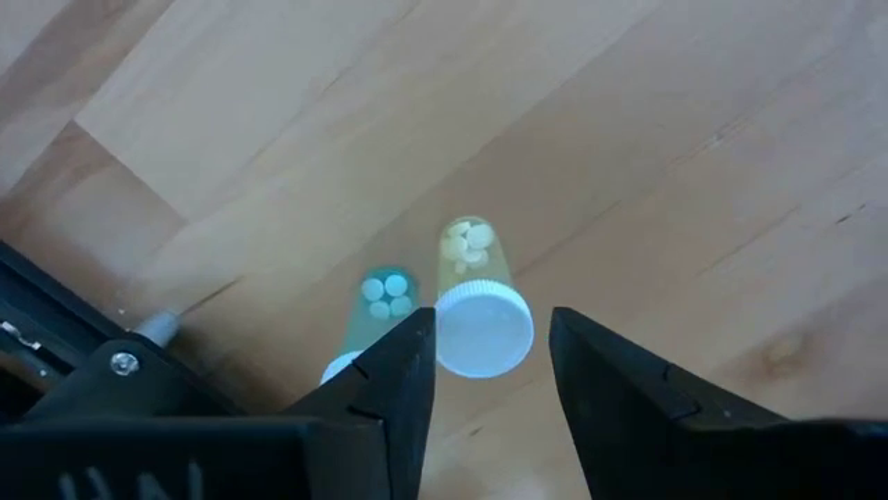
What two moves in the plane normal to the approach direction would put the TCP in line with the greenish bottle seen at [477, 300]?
The offset is 0.00 m left and 0.01 m up.

